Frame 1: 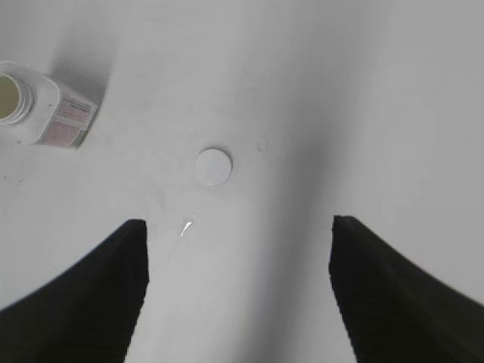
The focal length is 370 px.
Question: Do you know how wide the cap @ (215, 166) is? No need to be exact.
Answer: 4 centimeters.

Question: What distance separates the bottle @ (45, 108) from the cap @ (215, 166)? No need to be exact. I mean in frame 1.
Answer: 16 centimeters.

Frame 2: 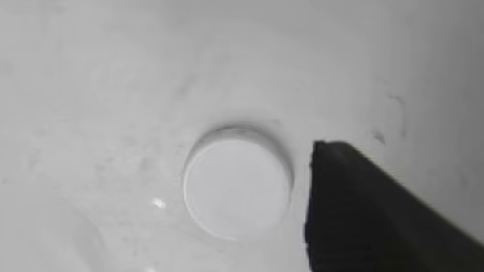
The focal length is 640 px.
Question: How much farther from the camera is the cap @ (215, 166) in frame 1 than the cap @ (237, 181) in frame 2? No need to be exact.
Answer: 15 centimeters.

